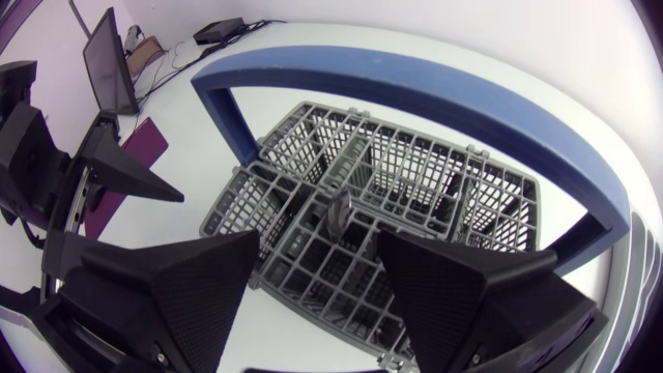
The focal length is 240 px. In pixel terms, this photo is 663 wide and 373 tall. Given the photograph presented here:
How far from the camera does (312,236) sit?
0.137m

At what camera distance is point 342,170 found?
168mm

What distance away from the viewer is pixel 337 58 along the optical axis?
62mm

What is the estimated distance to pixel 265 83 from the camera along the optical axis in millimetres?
78

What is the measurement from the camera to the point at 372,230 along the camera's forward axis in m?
0.132

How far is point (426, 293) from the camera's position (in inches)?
2.58

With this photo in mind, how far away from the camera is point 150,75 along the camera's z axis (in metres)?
0.814

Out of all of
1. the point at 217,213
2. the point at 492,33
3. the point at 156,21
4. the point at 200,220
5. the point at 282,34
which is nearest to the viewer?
the point at 217,213

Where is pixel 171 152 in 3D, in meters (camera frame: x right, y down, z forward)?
(-0.310, -0.045, 0.414)

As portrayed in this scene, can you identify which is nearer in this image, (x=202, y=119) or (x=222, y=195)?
(x=222, y=195)

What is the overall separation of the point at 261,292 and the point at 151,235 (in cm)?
23.1

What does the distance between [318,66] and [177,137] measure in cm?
49.2

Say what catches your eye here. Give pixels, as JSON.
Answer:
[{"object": "utensil", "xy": [339, 211]}]

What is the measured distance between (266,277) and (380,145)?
0.402 ft

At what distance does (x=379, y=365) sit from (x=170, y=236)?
1.110 ft

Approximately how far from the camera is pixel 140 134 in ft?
1.644

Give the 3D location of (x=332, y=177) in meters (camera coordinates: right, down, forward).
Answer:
(0.007, 0.002, 0.159)
